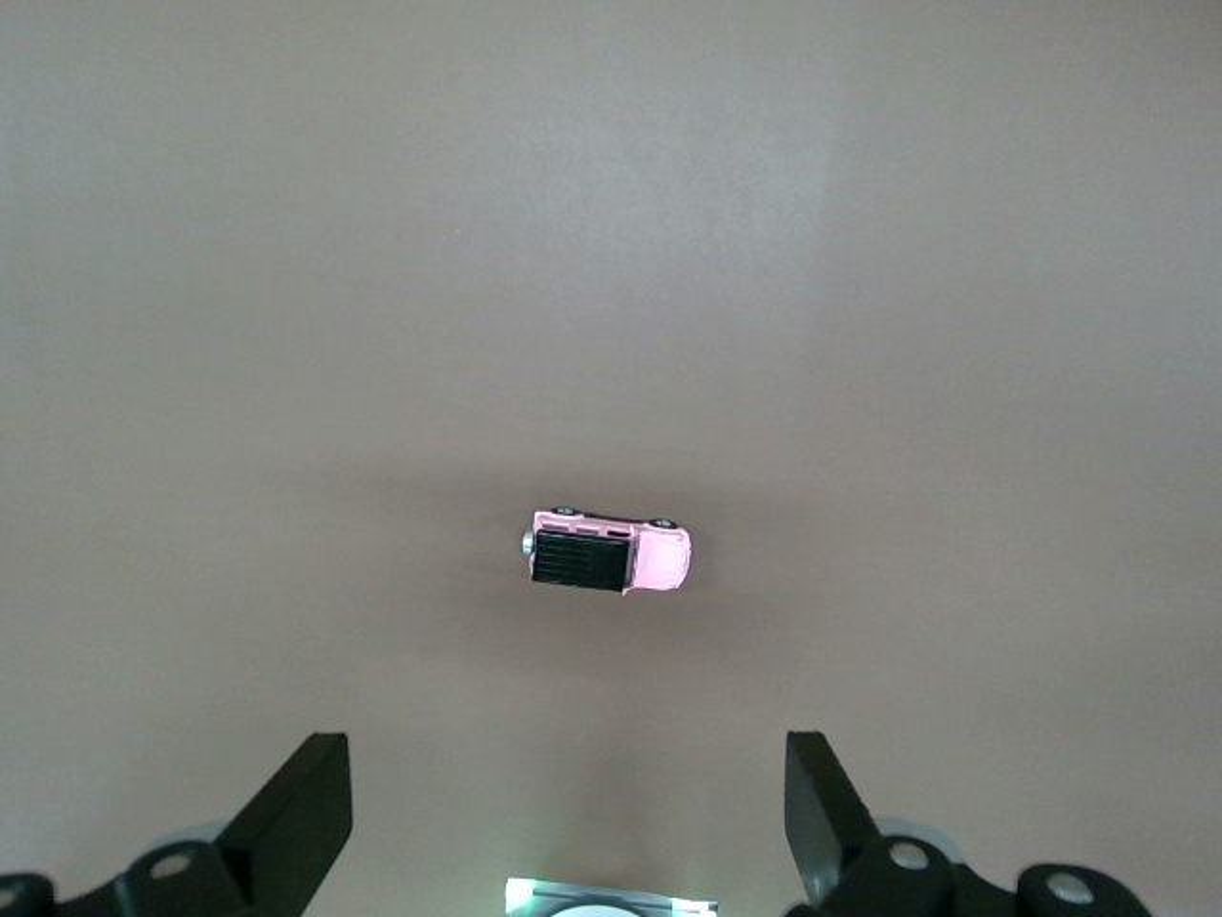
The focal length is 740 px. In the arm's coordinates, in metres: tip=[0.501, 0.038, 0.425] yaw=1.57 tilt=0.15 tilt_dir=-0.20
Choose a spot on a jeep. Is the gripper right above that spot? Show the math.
Jeep: pixel (608, 556)
Spot straight below the gripper: (620, 415)
Gap right in the image ≈ -0.009 m
Gap up in the image ≈ -0.098 m
Image right, in the arm's axes = (cos(yaw), sin(yaw)) = (cos(1.57), sin(1.57)) = (0.001, 1.000)
Image up, in the arm's axes = (-sin(yaw), cos(yaw)) = (-1.000, 0.001)
Move = gap right · image right + gap up · image up = -0.009 · (0.001, 1.000) + (-0.098) · (-1.000, 0.001) = (0.098, -0.009) m
New position = tip + move = (0.501, 0.038) + (0.098, -0.009) = (0.599, 0.029) m
Distance to move = √(0.098² + (-0.009)²) = 0.098 m
Lined up (within 0.02 m)? 0.098 ≥ 0.02, so no
